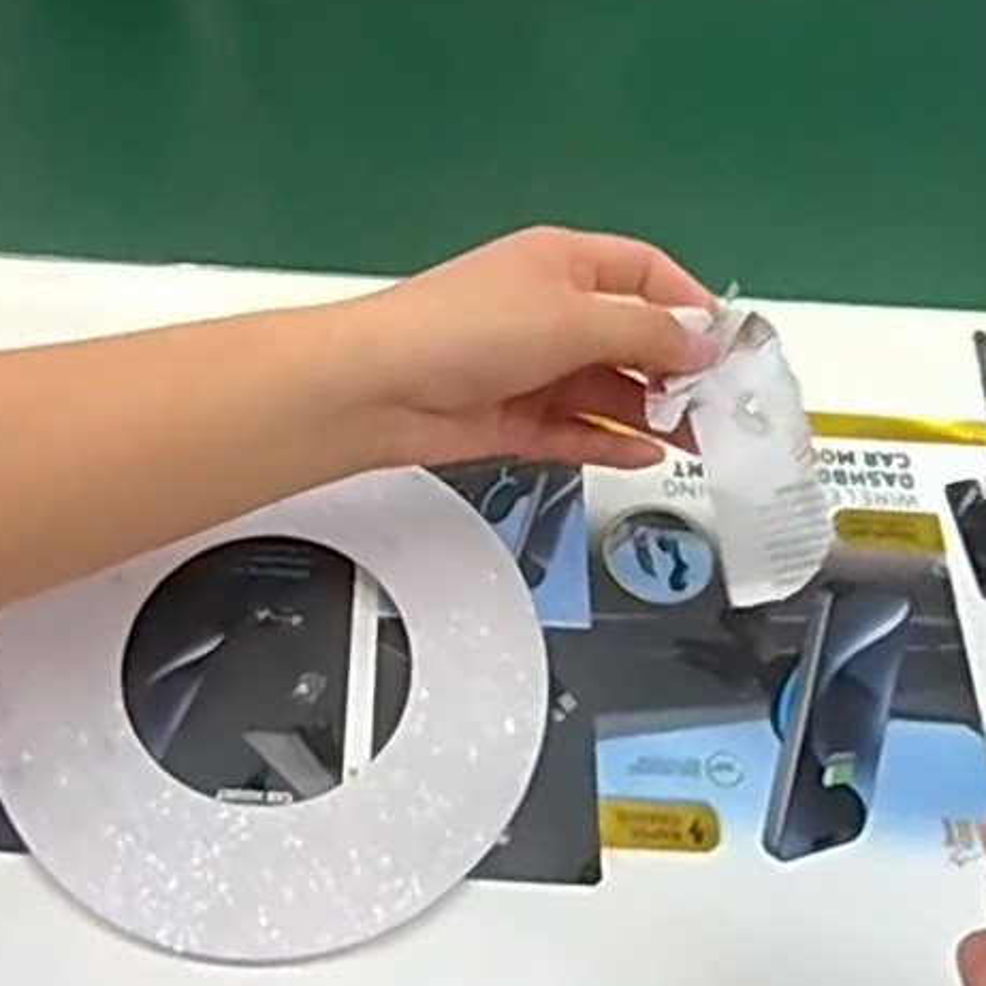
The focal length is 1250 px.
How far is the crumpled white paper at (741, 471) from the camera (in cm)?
39.4
